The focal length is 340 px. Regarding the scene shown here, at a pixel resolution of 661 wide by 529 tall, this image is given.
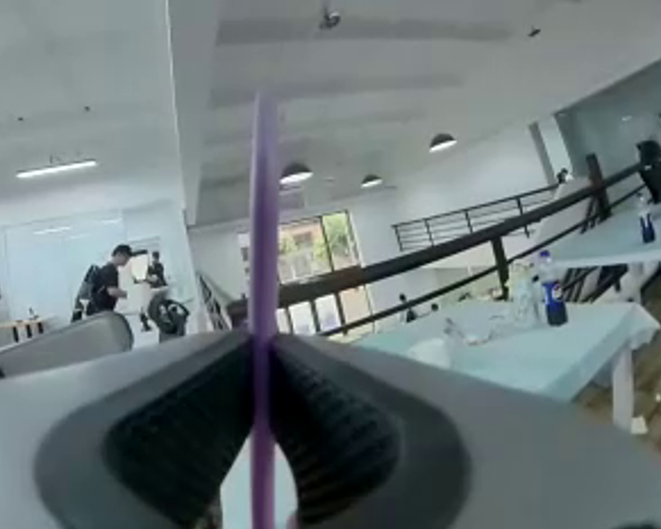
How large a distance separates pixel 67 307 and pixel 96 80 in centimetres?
353.5

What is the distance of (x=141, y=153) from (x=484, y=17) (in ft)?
19.730

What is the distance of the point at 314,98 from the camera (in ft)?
17.433

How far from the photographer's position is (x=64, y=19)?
6.588 ft

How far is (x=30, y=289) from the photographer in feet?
14.085

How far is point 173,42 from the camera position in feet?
3.740

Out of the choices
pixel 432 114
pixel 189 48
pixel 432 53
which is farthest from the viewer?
pixel 432 114

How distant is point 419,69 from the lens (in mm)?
5396

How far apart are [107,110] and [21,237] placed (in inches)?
103.03

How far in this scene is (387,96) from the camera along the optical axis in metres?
5.990

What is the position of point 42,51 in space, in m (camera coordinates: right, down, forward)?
(-2.951, -2.040, 2.281)

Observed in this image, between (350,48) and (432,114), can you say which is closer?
(350,48)

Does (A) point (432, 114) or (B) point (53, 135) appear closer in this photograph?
(B) point (53, 135)

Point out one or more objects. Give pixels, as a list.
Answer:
- straw [264, 269]

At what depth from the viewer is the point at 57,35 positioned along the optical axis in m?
2.164

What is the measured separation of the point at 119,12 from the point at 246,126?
3.496 meters

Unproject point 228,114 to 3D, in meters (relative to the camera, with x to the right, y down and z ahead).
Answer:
(-1.652, -2.410, 5.038)

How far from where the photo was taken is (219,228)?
7.892 m
